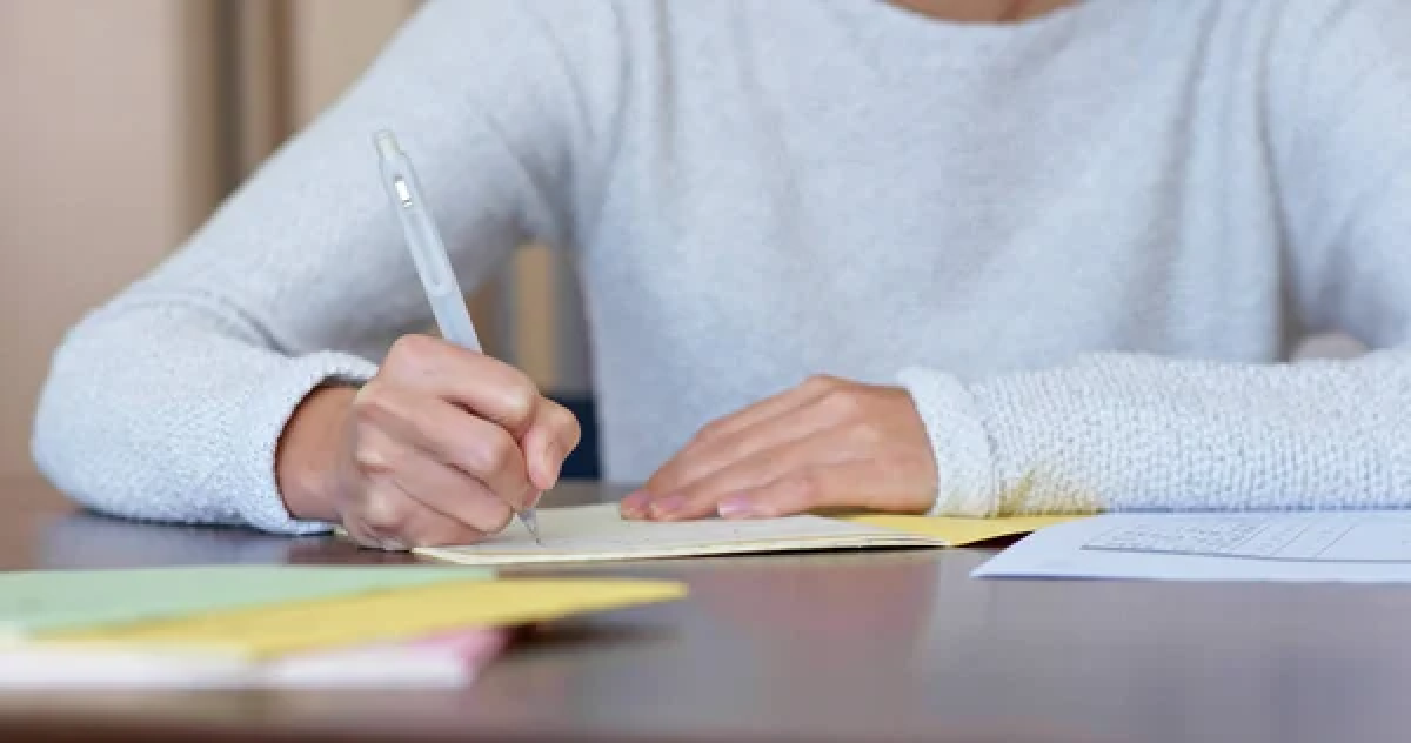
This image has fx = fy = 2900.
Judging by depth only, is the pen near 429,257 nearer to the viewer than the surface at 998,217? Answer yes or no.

Yes.

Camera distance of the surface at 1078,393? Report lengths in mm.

1066 mm.

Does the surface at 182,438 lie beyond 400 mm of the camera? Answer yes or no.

Yes.

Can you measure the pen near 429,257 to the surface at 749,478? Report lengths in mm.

153 mm.

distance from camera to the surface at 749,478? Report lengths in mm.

1018 mm.

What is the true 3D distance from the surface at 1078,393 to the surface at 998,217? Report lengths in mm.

297 mm.

